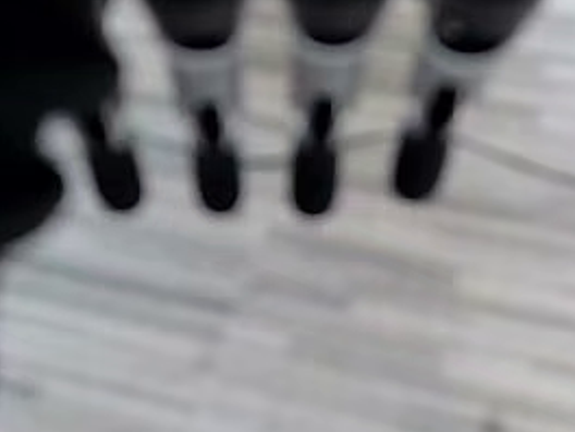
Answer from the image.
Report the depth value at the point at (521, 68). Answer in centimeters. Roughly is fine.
97cm
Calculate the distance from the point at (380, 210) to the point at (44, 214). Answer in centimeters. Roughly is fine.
74cm
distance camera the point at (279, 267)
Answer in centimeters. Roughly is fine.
75cm
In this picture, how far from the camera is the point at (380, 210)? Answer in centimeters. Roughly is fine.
80cm
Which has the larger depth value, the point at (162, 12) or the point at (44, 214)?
the point at (162, 12)
